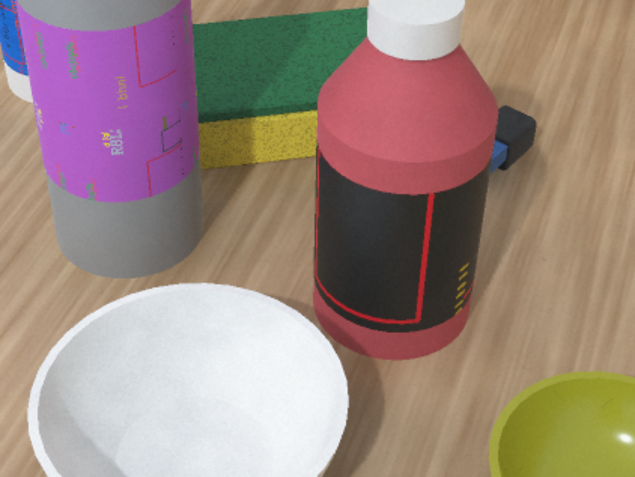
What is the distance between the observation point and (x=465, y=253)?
425 millimetres

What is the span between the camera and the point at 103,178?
442 mm

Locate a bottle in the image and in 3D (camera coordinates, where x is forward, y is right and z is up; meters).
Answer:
(402, 176), at (0.388, 0.027, 0.020)

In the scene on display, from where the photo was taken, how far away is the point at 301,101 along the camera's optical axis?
0.510 m

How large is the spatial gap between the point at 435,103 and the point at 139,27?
0.335 feet

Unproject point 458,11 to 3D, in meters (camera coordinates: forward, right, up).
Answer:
(0.373, 0.043, 0.070)

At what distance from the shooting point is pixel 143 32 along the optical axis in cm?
40.4

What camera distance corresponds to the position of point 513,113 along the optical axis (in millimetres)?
531

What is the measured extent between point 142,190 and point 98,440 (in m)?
0.094

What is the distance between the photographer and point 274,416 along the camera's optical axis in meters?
0.419

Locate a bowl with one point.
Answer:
[614, 474]

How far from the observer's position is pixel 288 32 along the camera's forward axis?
1.797 feet

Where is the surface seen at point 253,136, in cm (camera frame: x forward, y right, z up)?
(51.7, -2.7, 4.4)

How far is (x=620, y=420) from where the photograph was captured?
41.5cm
